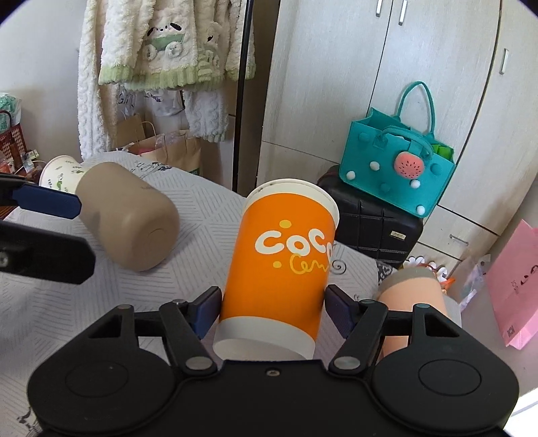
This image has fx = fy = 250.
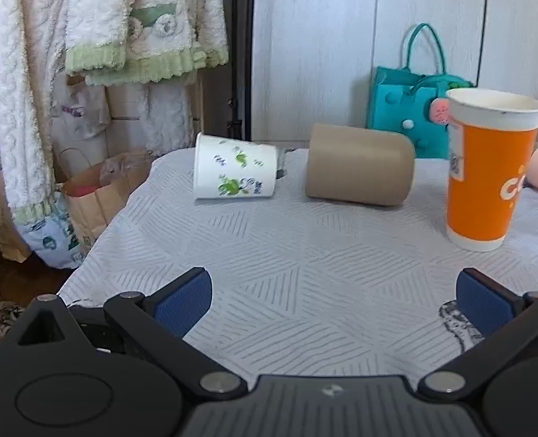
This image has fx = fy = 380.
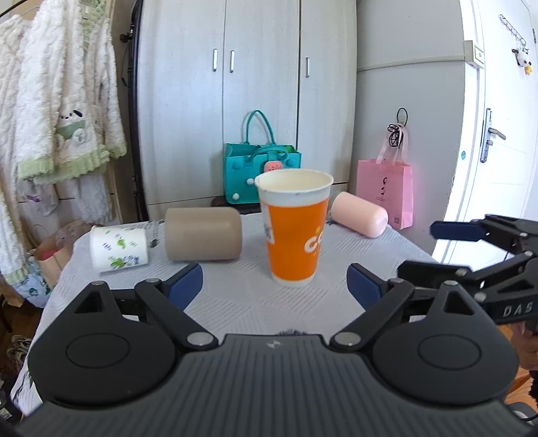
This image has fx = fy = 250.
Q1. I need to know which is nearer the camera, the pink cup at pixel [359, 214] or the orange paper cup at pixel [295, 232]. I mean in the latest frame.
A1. orange paper cup

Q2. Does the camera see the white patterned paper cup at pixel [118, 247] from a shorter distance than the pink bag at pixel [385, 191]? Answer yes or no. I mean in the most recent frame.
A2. Yes.

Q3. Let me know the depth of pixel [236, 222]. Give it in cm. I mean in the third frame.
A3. 33.9

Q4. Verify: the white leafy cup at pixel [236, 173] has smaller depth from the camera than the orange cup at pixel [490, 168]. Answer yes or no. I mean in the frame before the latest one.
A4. No.

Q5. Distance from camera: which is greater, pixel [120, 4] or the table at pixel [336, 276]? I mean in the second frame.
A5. pixel [120, 4]

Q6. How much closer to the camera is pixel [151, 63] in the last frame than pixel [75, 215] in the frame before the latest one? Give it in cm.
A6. 19.8

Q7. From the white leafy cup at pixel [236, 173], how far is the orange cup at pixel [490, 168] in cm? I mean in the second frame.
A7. 22.6

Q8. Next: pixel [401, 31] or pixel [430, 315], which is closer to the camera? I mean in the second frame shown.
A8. pixel [430, 315]

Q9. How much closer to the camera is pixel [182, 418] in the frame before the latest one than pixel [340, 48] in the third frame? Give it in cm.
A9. 98.9

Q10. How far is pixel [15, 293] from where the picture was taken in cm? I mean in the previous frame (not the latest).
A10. 106.1

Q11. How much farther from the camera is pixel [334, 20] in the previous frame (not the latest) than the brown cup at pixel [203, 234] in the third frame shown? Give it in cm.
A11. 62.0

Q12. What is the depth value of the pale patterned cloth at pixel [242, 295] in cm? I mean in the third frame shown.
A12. 28.7

